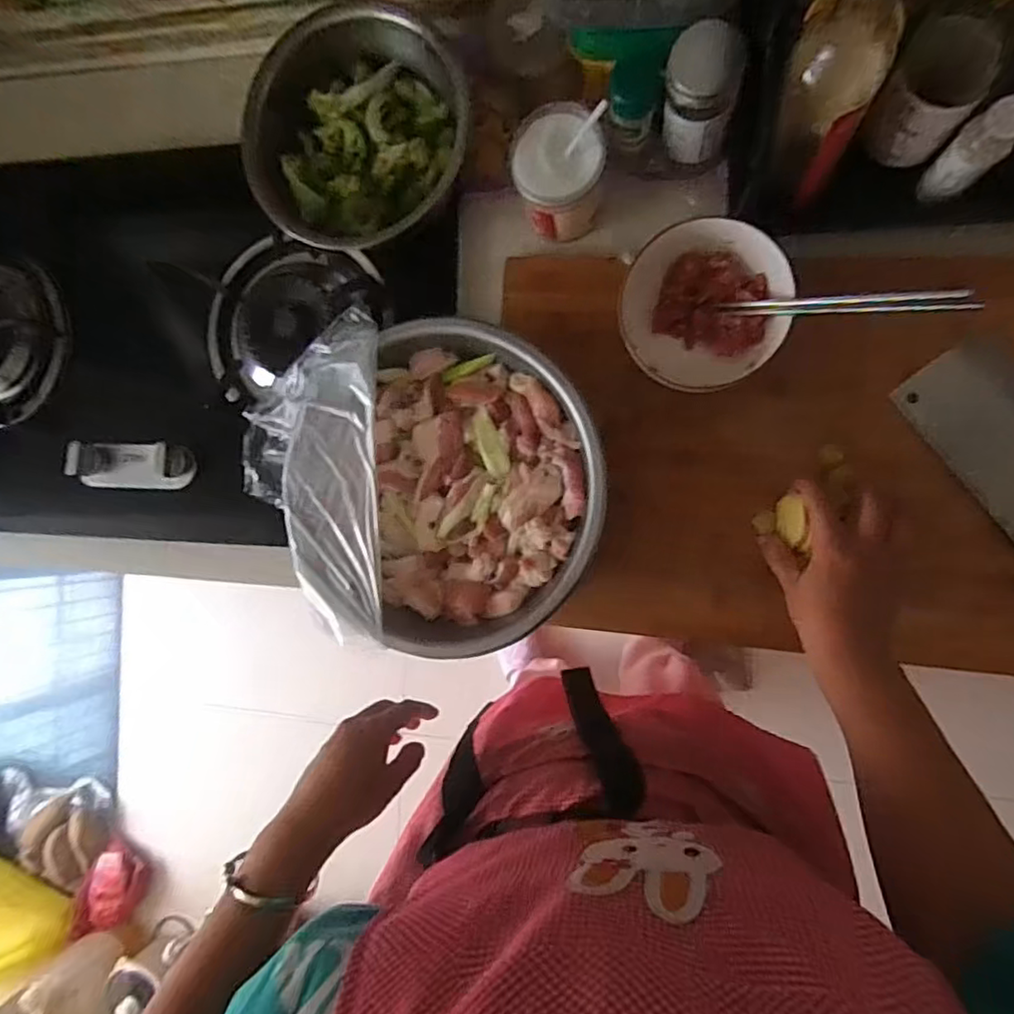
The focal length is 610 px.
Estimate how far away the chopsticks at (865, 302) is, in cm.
47.8
